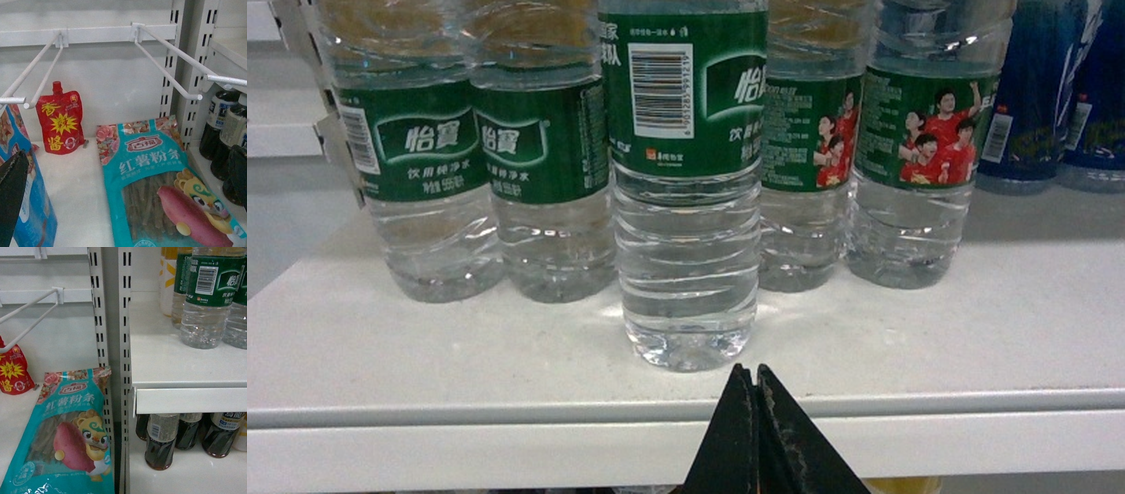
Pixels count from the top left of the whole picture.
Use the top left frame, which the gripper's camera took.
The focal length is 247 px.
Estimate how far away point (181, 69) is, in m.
0.587
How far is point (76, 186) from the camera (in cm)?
48.6
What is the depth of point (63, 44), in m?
0.465
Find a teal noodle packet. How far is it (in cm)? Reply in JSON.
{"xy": [164, 192], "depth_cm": 41.0}
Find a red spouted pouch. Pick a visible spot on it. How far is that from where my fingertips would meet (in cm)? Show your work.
Where the fingertips would meet: pixel (126, 162), depth: about 10.0 cm
Red spouted pouch: pixel (61, 125), depth: about 54.0 cm
Ahead = object depth - fingertip depth = 54.0 - 10.0 = 44.0 cm
Right of the fingertips: about -10.3 cm
Down from the fingertips: about 1.7 cm
Straight-line distance = sqrt(ahead^2 + right^2 + down^2) = sqrt(44.0^2 + (-10.3)^2 + 1.7^2) = 45.2 cm
